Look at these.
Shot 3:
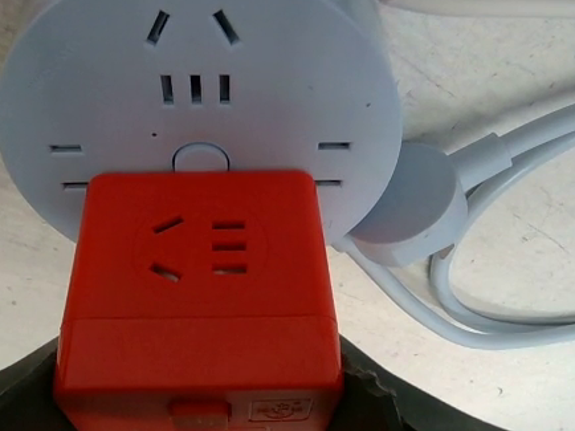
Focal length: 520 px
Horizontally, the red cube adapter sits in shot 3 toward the left.
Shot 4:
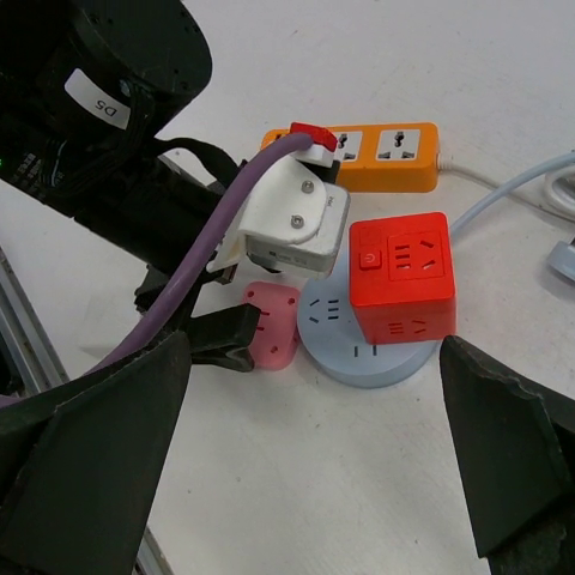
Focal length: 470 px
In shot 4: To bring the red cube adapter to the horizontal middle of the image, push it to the left.
